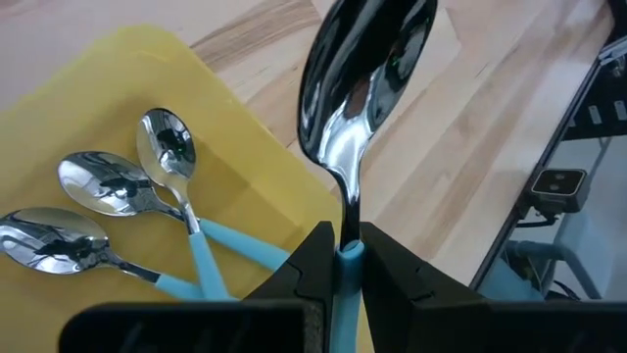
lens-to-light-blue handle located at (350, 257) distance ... 8.8 cm
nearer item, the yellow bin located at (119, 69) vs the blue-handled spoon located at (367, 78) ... the blue-handled spoon
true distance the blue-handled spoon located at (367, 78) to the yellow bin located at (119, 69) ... 14.0 cm
